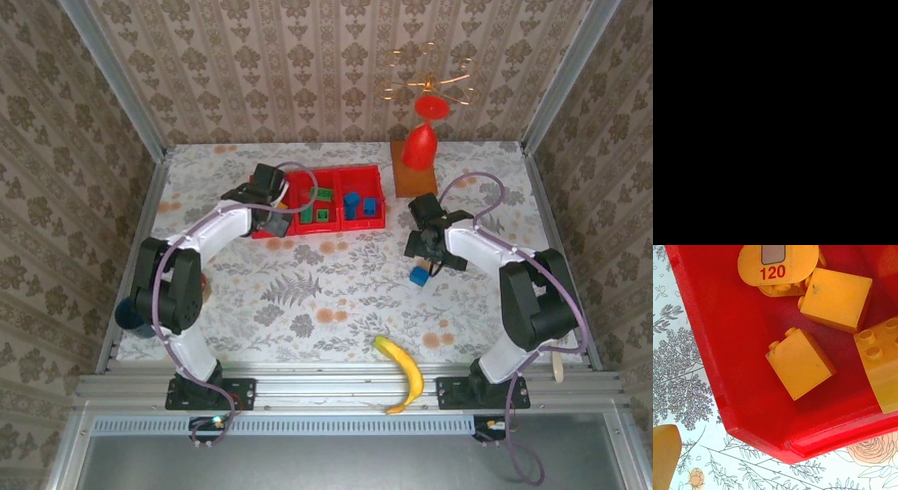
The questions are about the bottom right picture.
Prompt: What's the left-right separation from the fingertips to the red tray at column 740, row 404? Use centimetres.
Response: 2.8 cm left

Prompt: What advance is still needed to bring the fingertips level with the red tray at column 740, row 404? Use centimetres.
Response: 3.0 cm

